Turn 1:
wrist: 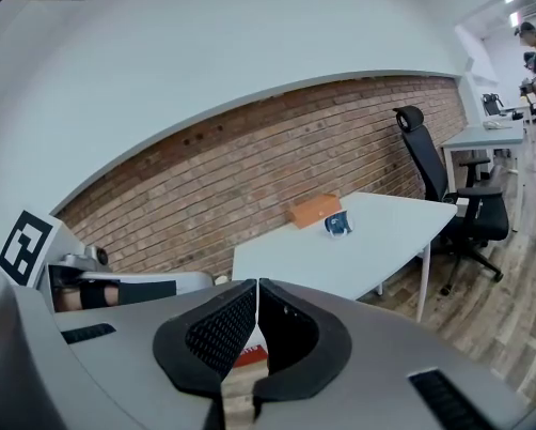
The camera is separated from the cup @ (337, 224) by 56.1 cm.
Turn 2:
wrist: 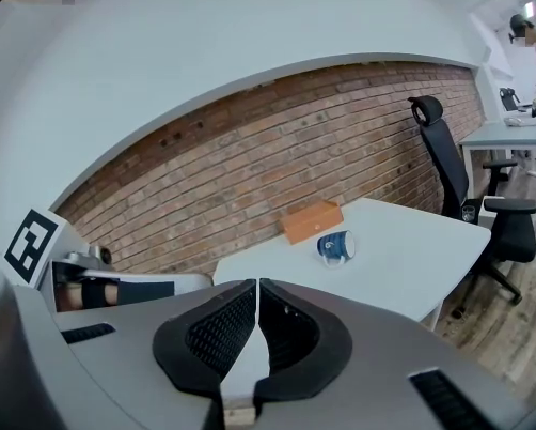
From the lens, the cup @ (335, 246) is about 42.0 cm away.
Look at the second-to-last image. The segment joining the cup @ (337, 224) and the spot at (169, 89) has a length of 92.9 cm.
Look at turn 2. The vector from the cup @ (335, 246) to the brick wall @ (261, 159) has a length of 47.5 cm.
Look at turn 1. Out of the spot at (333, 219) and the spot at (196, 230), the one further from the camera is the spot at (196, 230).
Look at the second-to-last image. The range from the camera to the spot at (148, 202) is 75.8 cm.
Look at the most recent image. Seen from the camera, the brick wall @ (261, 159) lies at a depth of 68.9 cm.
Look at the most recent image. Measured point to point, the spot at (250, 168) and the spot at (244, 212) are 20.1 cm apart.
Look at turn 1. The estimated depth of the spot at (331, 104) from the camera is 81.4 cm.
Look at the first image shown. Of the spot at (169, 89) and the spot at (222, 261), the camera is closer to the spot at (169, 89).
